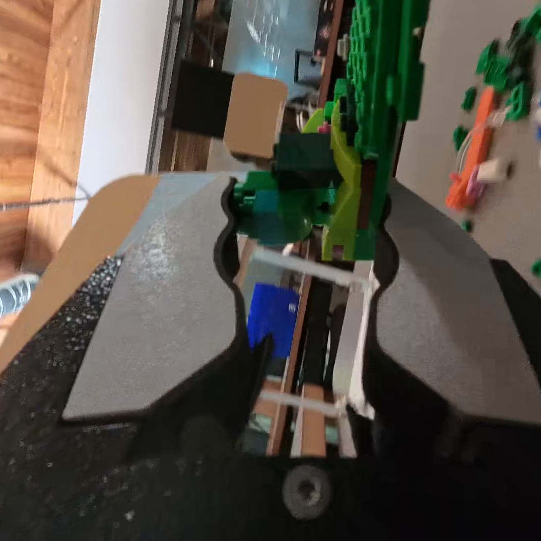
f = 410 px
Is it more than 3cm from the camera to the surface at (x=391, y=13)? yes
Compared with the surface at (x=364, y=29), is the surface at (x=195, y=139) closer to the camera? no
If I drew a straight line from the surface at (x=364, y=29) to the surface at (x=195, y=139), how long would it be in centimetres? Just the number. 431.5
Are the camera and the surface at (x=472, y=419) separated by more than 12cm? no
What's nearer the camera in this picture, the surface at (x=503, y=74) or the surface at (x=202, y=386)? surface at (x=202, y=386)
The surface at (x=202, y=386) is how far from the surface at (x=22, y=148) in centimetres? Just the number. 444.6
